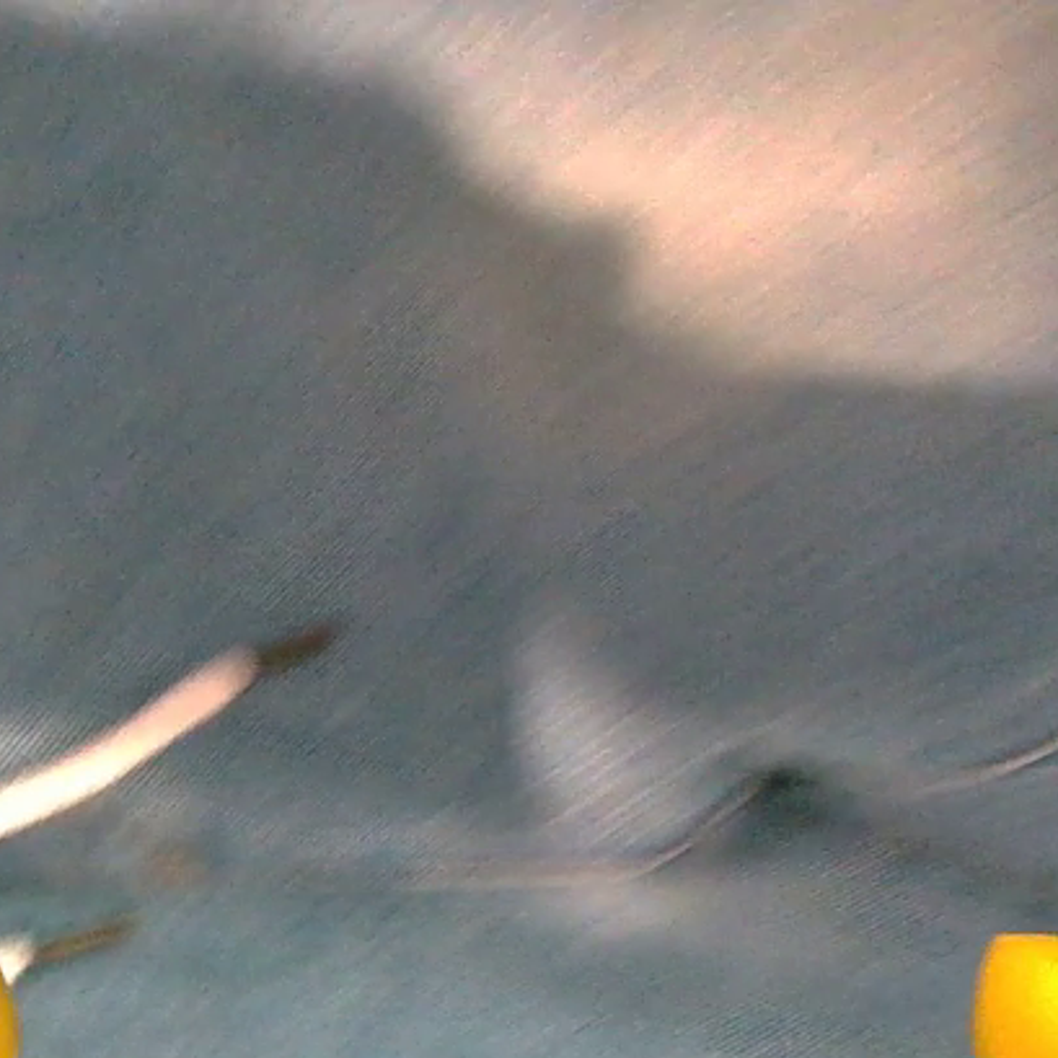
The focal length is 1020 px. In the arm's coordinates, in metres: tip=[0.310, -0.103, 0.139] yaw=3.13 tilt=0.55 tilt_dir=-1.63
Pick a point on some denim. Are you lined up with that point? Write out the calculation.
Denim: at (712, 386)
Spot straight below the gripper: (468, 847)
Error right in the image ≈ 0.053 m
Error up in the image ≈ 0.099 m
Image right, in the arm's axes = (cos(yaw), sin(yaw)) = (cos(3.13), sin(3.13)) = (-1.000, 0.012)
Image up, in the arm's axes = (-sin(yaw), cos(yaw)) = (-0.012, -1.000)
Move = error right × image right + error up × image up = 0.053 × (-1.000, 0.012) + 0.099 × (-0.012, -1.000) = (-0.054, -0.098) m
New position = tip + move = (0.310, -0.103) + (-0.054, -0.098) = (0.256, -0.201) m
Length of the move = √((-0.054)² + (-0.098)²) = 0.112 m
Lined up (within 0.02 m)? 0.112 ≥ 0.02, so no
